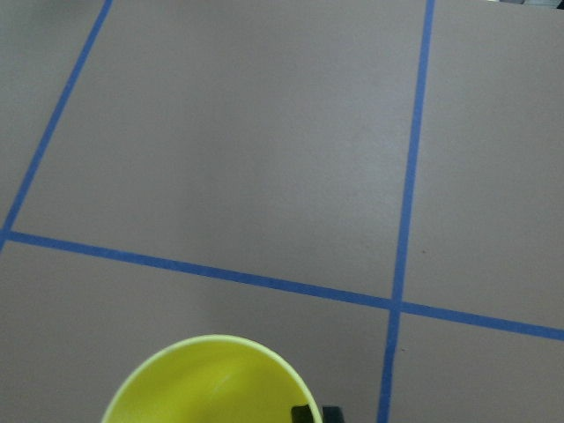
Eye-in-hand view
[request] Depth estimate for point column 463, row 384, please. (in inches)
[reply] 13.9
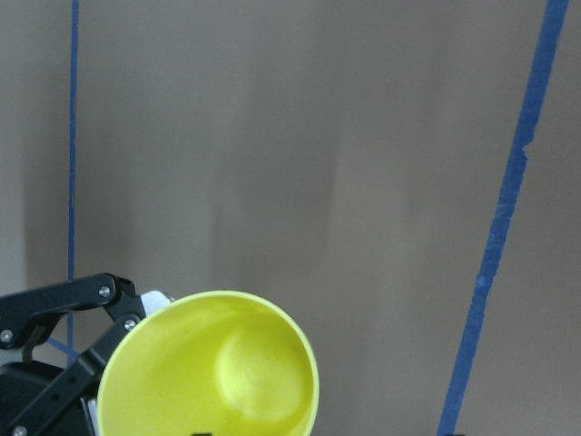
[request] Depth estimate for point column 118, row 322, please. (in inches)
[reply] 7.2
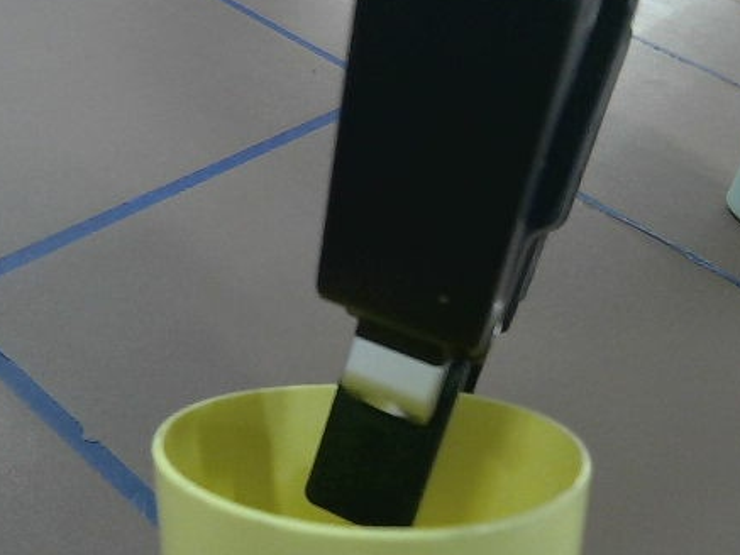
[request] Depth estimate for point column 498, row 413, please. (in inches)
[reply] 6.0
